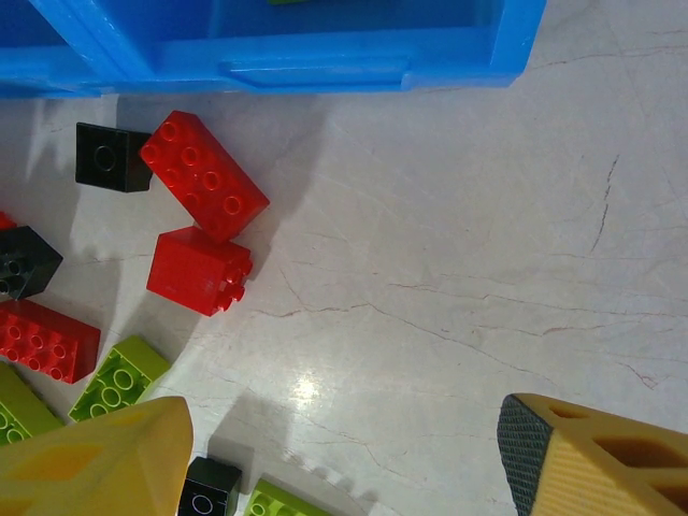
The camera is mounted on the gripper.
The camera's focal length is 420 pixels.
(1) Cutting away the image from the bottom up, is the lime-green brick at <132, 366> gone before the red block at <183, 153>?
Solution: yes
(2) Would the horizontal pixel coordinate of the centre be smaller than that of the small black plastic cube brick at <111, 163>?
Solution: no
